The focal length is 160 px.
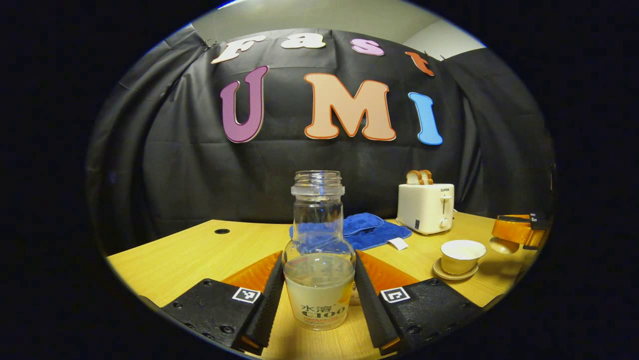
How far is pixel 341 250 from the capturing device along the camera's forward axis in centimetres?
10.4

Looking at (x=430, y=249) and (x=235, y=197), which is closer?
(x=430, y=249)

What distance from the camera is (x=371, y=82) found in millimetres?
499

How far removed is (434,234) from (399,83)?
2.300 ft

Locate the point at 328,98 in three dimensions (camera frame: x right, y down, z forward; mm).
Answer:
(36, -334, 488)

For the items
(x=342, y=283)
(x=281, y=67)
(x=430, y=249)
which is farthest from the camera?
(x=281, y=67)

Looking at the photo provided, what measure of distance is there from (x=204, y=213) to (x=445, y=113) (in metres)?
1.24

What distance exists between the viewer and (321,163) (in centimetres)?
52.2

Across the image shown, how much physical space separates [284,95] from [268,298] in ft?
2.00

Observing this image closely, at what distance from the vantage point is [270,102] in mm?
486

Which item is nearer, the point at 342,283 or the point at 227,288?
the point at 227,288

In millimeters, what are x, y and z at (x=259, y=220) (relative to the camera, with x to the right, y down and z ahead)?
(-218, 157, 546)

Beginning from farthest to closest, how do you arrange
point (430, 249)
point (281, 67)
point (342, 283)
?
point (281, 67) > point (430, 249) > point (342, 283)

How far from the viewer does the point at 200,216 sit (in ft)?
1.70

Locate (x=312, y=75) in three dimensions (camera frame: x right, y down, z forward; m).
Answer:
(-0.022, -0.466, 0.481)

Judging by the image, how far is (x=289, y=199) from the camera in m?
0.54

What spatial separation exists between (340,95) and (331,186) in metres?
0.53

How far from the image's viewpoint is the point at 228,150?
50.2 cm

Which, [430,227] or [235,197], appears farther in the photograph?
[235,197]

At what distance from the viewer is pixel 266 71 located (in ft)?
1.24

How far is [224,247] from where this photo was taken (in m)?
0.33

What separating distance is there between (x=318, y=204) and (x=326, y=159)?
16.98 inches

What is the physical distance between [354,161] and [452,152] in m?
0.53
